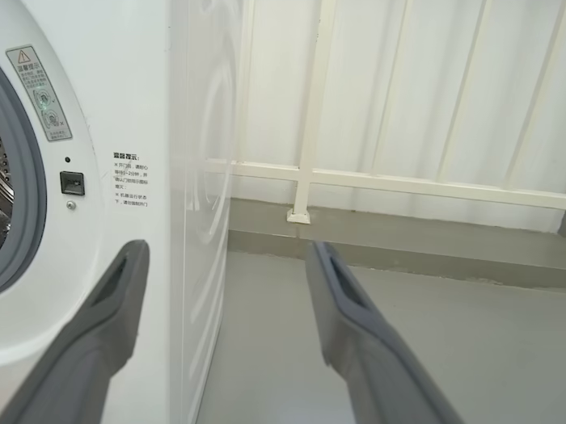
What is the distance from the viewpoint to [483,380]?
85.6cm

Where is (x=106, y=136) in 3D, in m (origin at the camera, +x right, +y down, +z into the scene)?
(-0.143, -0.062, 0.302)

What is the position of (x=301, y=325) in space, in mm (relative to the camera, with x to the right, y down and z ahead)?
(38, 263, 934)

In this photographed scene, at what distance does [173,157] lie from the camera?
321mm

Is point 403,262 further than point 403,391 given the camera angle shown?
Yes

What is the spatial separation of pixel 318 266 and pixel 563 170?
1476 millimetres

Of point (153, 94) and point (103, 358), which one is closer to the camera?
point (103, 358)

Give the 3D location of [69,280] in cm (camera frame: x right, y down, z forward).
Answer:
(-21.9, 7.1, 37.4)

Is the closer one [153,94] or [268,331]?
[153,94]

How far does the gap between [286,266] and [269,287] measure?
0.411 ft

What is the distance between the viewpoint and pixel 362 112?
4.145 ft

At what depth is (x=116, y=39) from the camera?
277 mm

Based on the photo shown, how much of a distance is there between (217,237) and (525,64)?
1.057 metres

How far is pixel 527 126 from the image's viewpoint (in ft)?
3.948

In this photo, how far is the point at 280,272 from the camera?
3.740ft

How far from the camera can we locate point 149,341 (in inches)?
14.88

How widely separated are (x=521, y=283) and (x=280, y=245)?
689mm

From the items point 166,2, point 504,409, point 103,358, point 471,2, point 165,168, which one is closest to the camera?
point 103,358

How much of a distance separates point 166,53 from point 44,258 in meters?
0.242

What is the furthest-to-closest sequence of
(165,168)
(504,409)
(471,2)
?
1. (471,2)
2. (504,409)
3. (165,168)

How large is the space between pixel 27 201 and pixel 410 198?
1.257 m

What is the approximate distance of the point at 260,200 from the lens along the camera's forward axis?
1.389m

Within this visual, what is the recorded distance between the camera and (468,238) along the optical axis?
1341 mm
